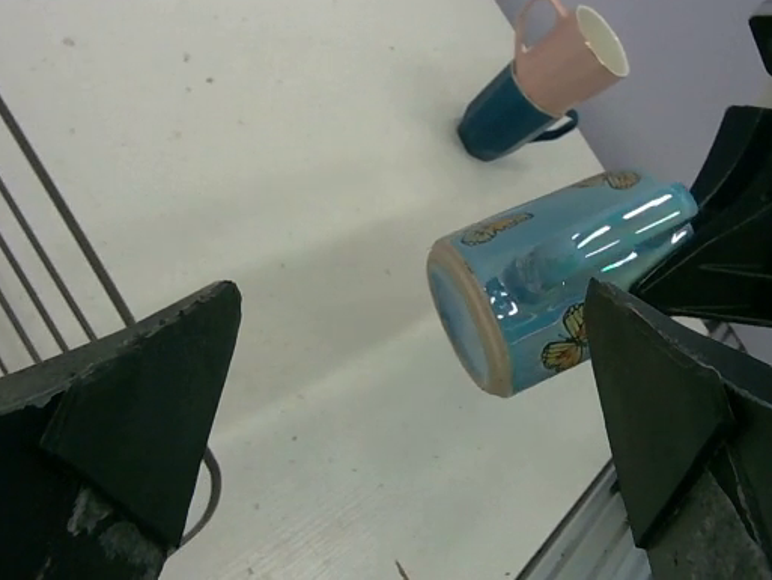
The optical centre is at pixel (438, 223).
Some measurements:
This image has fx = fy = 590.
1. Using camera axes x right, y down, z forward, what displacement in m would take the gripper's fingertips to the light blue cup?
(0.039, -0.001, 0.106)
